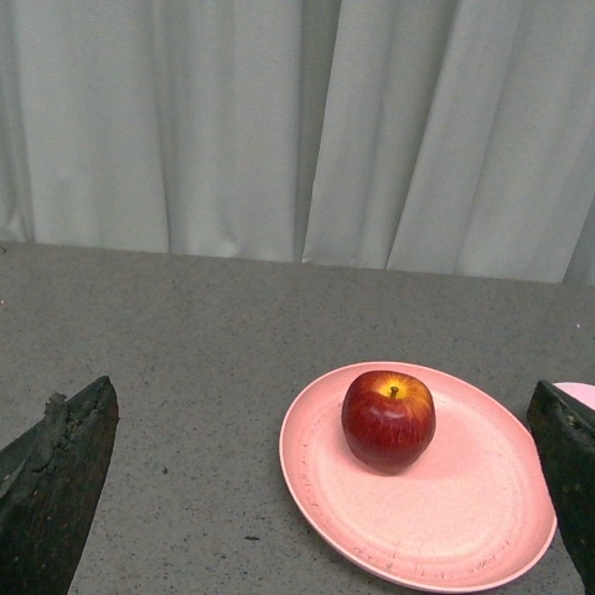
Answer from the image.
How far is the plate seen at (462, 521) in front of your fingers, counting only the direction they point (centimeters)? 17.3 cm.
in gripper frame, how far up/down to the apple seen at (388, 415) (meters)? 0.206 m down.
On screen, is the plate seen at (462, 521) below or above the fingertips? Below.
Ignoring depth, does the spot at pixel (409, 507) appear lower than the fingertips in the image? Yes.
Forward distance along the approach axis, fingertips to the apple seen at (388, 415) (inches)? 8.6 in.
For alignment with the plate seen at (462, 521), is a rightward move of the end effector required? Yes.
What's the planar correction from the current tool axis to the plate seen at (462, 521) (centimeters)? 14.1 cm to the right / 27.7 cm down.
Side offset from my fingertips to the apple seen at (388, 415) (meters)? 0.082 m to the right.
